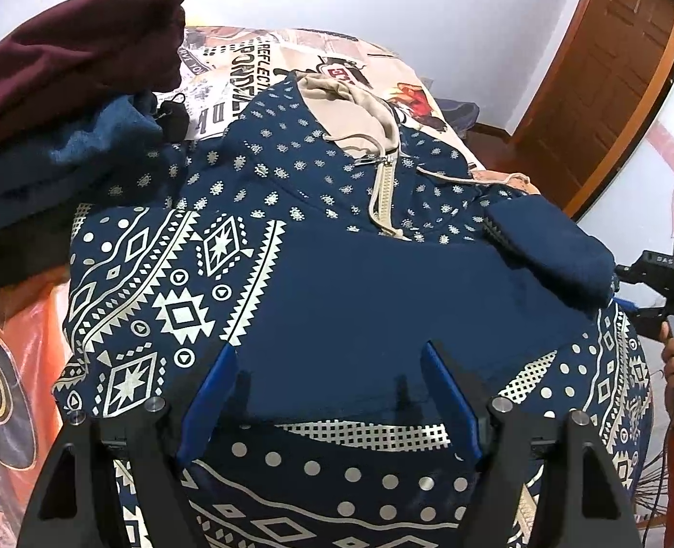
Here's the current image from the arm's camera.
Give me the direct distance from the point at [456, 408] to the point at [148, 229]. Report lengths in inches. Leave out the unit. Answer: 7.8
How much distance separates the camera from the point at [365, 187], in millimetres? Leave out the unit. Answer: 257
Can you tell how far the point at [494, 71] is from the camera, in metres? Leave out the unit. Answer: 1.309
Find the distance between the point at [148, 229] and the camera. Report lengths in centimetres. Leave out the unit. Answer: 16.7
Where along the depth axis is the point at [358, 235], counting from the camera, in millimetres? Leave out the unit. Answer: 225
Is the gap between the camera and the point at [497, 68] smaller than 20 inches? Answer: No.
